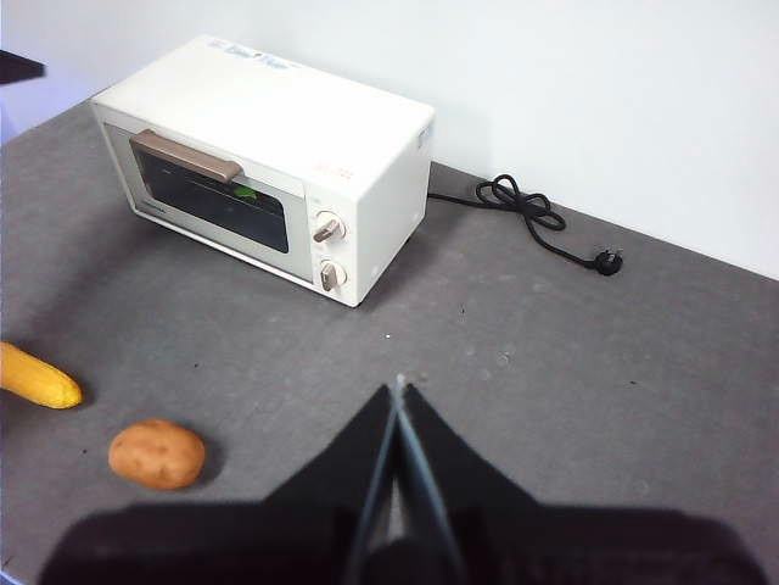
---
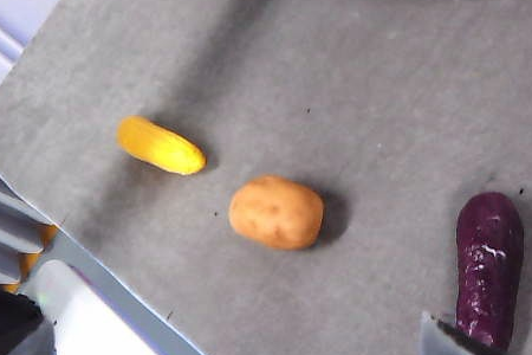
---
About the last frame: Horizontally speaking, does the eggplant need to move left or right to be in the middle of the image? Left.
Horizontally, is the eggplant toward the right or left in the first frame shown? Left.
